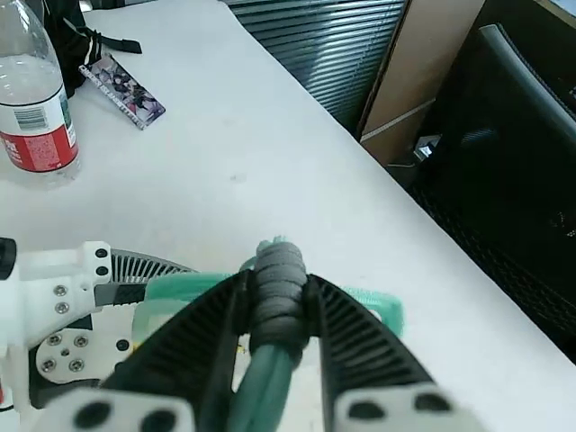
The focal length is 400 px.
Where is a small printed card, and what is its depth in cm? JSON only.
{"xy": [132, 99], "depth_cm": 50.3}
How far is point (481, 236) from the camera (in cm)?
68.6
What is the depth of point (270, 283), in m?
0.130
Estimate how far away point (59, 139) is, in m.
0.385
